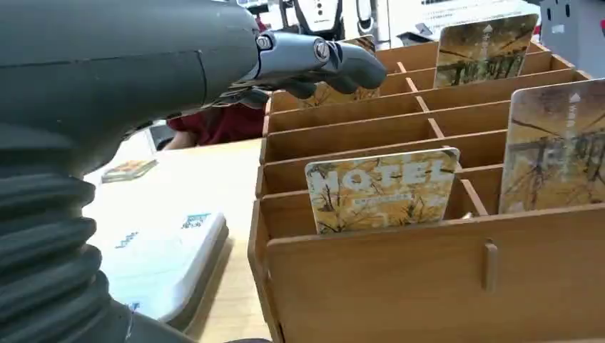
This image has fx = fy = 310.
### Along the viewing direction, how far away is the point at (359, 147)?
Options: 15.9 cm | 5.1 cm | 9.0 cm | 2.9 cm
15.9 cm

### Give me the range from the camera to the point at (347, 149).
Options: 16.0 cm | 141.6 cm | 33.0 cm | 68.4 cm
16.0 cm

### How far apart, point to point, are the point at (359, 147) and the point at (474, 29)?
Options: 13.2 cm | 8.0 cm
8.0 cm

### Tell me the distance from the camera to the point at (474, 29).
Options: 24.8 cm | 14.8 cm
14.8 cm

